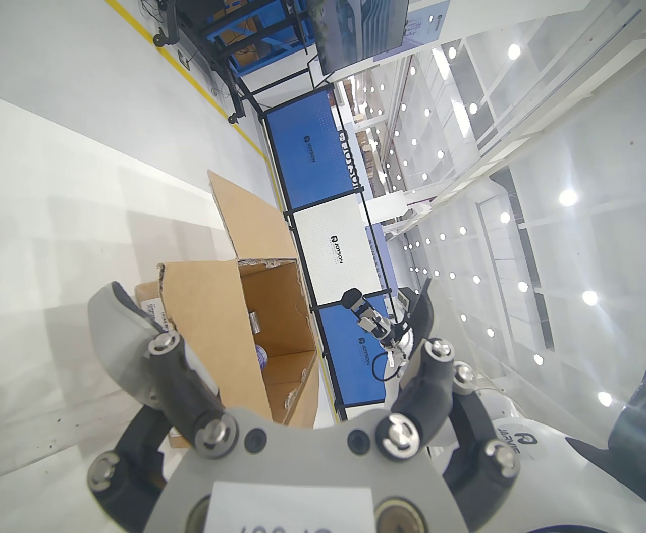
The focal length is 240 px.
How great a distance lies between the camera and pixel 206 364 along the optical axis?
0.192 metres

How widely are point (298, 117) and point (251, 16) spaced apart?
1.387m

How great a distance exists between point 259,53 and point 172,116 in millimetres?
1633

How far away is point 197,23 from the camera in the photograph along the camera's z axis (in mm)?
1742

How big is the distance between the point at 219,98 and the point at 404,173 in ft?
16.999

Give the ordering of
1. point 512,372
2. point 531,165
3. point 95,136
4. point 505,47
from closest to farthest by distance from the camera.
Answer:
point 95,136 < point 505,47 < point 531,165 < point 512,372

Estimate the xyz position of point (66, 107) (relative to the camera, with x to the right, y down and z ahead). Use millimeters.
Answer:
(-954, -646, 855)

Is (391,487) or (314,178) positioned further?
(314,178)

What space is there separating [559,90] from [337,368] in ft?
14.765

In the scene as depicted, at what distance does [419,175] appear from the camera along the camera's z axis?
608.2cm

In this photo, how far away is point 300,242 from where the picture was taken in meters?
3.430

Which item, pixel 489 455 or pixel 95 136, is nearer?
pixel 489 455

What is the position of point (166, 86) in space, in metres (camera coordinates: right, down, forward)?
(-0.956, -1.239, 1.540)

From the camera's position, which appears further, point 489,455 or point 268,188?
point 268,188

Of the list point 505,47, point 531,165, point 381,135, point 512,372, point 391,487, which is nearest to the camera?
point 391,487

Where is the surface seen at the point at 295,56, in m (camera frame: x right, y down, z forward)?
(-0.145, -2.373, 2.562)

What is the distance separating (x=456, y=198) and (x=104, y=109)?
240.91 inches

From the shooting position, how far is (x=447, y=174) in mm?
5153

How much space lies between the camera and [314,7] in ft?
5.504

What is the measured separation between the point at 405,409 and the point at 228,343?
198mm

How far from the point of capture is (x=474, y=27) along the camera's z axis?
2.537 meters

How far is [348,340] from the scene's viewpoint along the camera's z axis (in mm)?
3375

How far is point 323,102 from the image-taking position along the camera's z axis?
3224 mm
